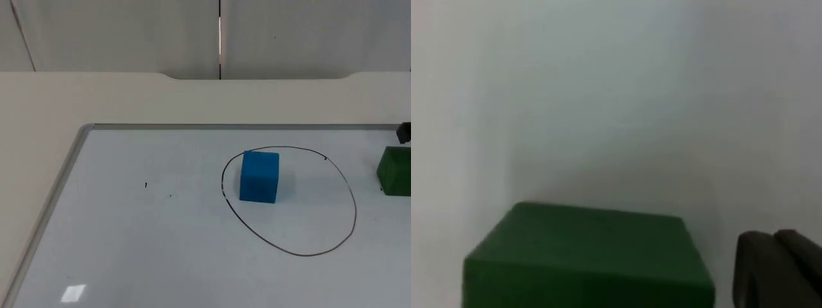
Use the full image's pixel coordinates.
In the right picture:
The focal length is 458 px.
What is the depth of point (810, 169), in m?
0.14
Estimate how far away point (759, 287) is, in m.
0.09
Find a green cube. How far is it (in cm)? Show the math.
Position in the image: (587, 257)
Edges: (468, 255), (699, 255)
Apparent size = 699 - 468 = 231 px
True size ~ 5.3 cm
Depth = focal length * true size / apparent size = 458 * 5.3 / 231 = 10.5 cm
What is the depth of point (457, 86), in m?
0.14
